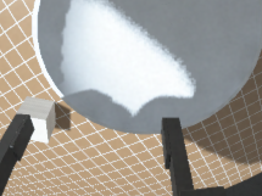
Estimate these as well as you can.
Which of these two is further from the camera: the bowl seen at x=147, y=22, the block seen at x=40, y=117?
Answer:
The block
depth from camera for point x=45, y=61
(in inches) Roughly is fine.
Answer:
5 in
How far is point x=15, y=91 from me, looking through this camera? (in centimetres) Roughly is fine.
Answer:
20 cm
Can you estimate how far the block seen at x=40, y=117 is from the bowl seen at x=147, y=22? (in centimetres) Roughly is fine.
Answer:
11 cm
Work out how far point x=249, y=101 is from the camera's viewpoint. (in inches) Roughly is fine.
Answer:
8 in
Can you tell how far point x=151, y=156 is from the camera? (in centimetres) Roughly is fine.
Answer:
24 cm
